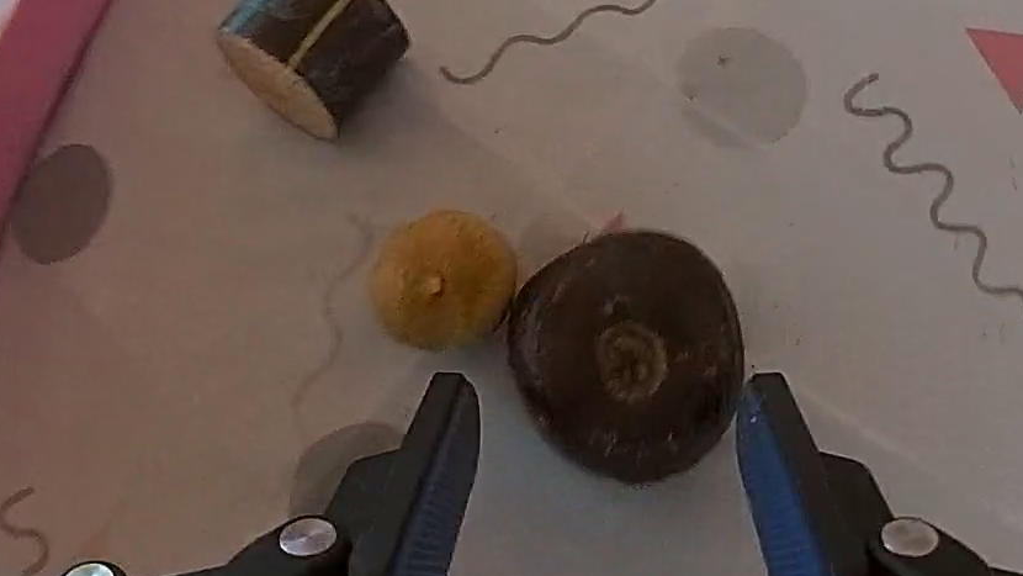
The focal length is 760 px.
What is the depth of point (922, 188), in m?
0.166
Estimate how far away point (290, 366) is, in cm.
14.1
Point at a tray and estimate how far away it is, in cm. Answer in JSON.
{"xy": [44, 95], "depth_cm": 15.0}
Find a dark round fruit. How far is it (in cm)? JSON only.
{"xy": [624, 354], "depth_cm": 12.7}
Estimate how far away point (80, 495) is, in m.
0.125
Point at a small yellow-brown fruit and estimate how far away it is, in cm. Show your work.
Location: (445, 276)
Endpoints: (406, 345), (476, 216)
Apparent size = √((476 - 406)² + (345 - 216)²) = 147 px
True size ≈ 2.7 cm
Distance = focal length · true size / apparent size = 760 · 2.7 / 147 = 14.0 cm
